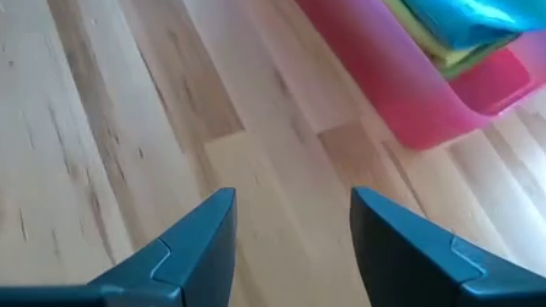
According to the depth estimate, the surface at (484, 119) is 238mm from the camera.
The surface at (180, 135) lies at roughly 244mm from the camera.
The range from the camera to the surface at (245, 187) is 242mm.
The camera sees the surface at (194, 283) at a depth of 63mm.
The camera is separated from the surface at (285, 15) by 310mm.
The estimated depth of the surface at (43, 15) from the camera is 251mm.
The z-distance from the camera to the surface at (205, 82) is 264mm.
